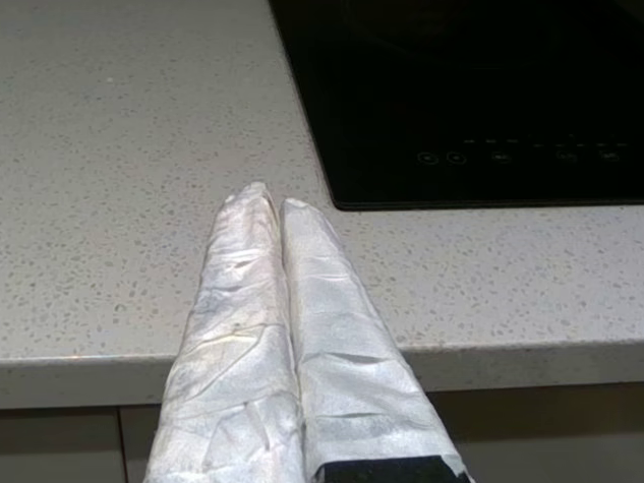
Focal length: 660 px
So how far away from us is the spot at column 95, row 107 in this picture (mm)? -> I'd estimate 457 millimetres.
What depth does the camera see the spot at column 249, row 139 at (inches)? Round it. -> Approximately 18 inches.
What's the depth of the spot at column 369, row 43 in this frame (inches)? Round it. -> The spot at column 369, row 43 sits about 22 inches away.
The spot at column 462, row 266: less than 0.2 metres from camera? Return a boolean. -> False
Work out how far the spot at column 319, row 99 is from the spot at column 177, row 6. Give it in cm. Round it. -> They're about 20 centimetres apart.
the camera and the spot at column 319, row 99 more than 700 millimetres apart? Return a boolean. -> False
